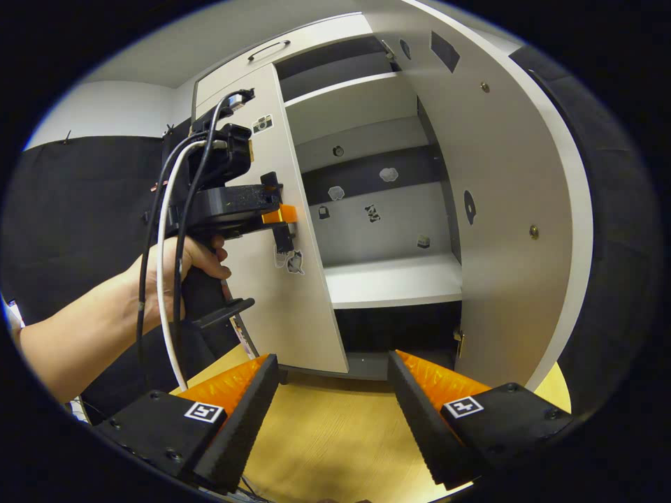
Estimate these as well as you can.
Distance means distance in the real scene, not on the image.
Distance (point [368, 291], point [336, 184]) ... 36.6 centimetres
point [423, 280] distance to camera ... 41.3 centimetres
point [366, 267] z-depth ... 58.7 centimetres
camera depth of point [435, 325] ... 51.4 centimetres
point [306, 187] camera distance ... 64.5 centimetres
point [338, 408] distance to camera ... 41.6 centimetres
